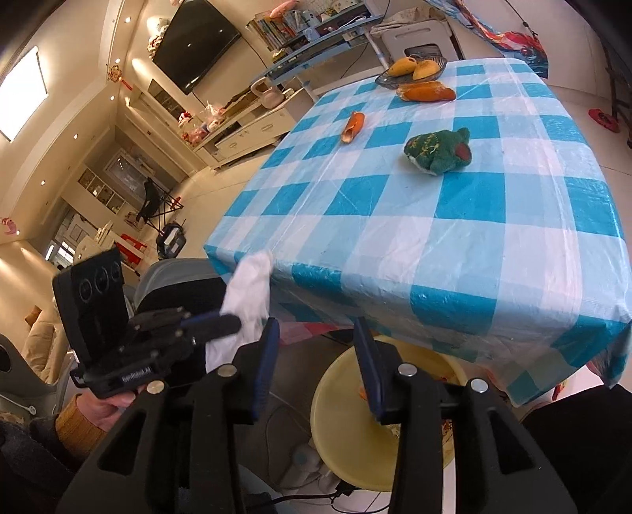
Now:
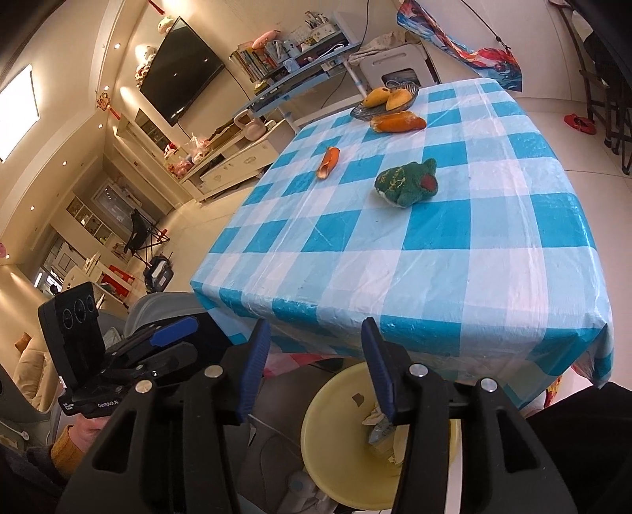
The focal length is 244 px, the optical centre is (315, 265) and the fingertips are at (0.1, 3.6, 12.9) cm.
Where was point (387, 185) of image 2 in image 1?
[419, 151]
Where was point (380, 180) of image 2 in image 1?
[411, 145]
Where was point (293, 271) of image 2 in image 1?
[315, 234]
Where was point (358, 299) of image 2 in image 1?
[387, 266]
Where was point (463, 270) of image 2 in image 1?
[499, 245]
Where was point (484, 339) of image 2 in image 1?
[515, 320]
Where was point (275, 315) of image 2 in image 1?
[294, 281]
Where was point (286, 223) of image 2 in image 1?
[308, 186]
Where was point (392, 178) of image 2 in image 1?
[424, 144]
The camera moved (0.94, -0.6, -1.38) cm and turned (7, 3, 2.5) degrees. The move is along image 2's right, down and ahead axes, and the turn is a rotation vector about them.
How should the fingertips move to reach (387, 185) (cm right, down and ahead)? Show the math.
In image 1: (419, 151)
Lens distortion: too large to triangulate
Estimated depth ≈ 21.2 cm
Right of the camera ≈ 6.7 cm
Down from the camera ≈ -7.5 cm
Offset = (right, down, depth) − fingertips = (6.7, -7.5, 21.2) − (0.1, 3.6, 12.9) = (6.6, -11.1, 8.3) cm
If I closed now, would that point be between the fingertips? no
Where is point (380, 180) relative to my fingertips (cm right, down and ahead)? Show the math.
In image 1: (411, 145)
Lens distortion: too large to triangulate
Estimated depth ≈ 22.3 cm
Right of the camera ≈ 6.3 cm
Down from the camera ≈ -8.3 cm
Offset = (right, down, depth) − fingertips = (6.3, -8.3, 22.3) − (0.1, 3.6, 12.9) = (6.2, -11.9, 9.4) cm
If I closed now, would that point be between the fingertips? no
